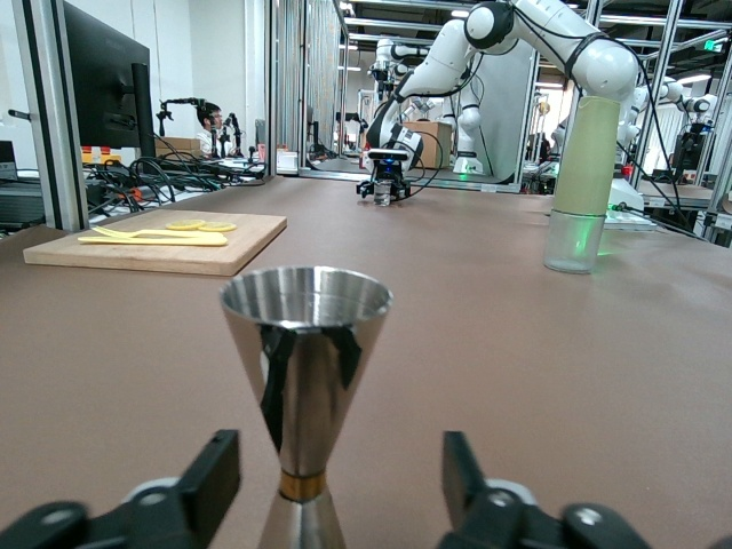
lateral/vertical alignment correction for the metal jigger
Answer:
left by 0.01 metres and up by 0.05 metres
